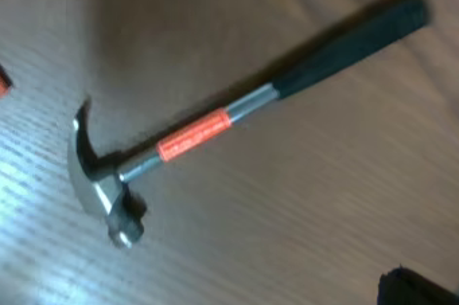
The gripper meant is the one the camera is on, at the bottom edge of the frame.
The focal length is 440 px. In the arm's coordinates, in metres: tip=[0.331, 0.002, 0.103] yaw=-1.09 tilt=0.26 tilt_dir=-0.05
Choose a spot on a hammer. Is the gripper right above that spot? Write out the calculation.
Hammer: at (102, 178)
Where the gripper would land: (134, 153)
Offset right in the picture ≈ -0.014 m
Offset up in the picture ≈ -0.010 m
Picture right, in the arm's axes = (cos(yaw), sin(yaw)) = (cos(-1.09), sin(-1.09)) = (0.462, -0.887)
Picture up, in the arm's axes = (-sin(yaw), cos(yaw)) = (0.887, 0.462)
Move = offset right × picture right + offset up × picture up = -0.014 × (0.462, -0.887) + (-0.010) × (0.887, 0.462) = (-0.015, 0.008) m
Target = tip + move = (0.331, 0.002) + (-0.015, 0.008) = (0.316, 0.010) m
Length of the move = √((-0.015)² + 0.008²) = 0.017 m
Lined up (within 0.02 m)? 0.017 < 0.02, so yes
